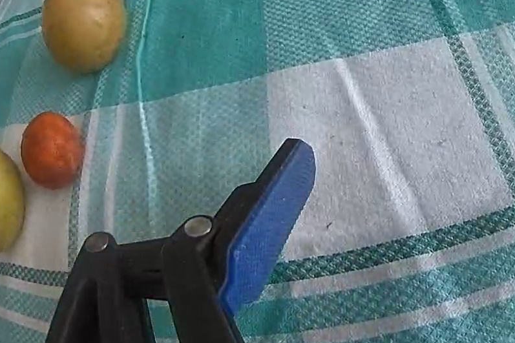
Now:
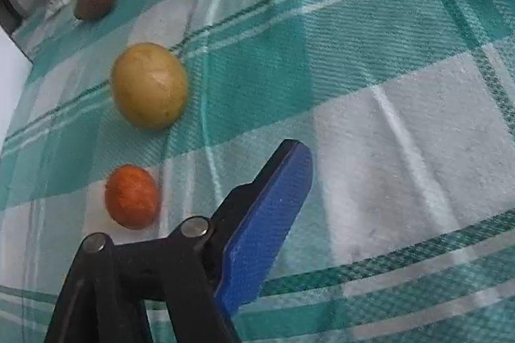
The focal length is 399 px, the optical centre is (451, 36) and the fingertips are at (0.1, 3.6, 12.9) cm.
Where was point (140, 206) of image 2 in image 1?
[60, 162]
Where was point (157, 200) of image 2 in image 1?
[79, 157]
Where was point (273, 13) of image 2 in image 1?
out of view
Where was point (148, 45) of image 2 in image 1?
out of view
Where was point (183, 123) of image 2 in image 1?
[115, 70]
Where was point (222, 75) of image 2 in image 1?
[165, 21]
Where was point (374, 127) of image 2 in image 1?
[335, 106]
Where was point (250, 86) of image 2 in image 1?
[195, 39]
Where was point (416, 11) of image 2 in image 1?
out of view
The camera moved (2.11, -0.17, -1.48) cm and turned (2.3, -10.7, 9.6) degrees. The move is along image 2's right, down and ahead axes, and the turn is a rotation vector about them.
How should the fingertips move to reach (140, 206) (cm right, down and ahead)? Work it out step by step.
Same point in image 1: (60, 162)
Lens distortion: too large to triangulate
Estimated depth ≈ 12.9 cm
Right of the camera ≈ -14.3 cm
Down from the camera ≈ 7.9 cm
Offset = (right, down, depth) − fingertips = (-14.3, 7.9, 12.9) − (0.1, 3.6, 12.9) = (-14.4, 4.3, 0.0) cm
Between the fingers? no
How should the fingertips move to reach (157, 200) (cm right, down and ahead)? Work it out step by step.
Same point in image 1: (79, 157)
Lens distortion: too large to triangulate
Estimated depth ≈ 14.2 cm
Right of the camera ≈ -14.3 cm
Down from the camera ≈ 8.0 cm
Offset = (right, down, depth) − fingertips = (-14.3, 8.0, 14.2) − (0.1, 3.6, 12.9) = (-14.4, 4.4, 1.3) cm
Between the fingers? no
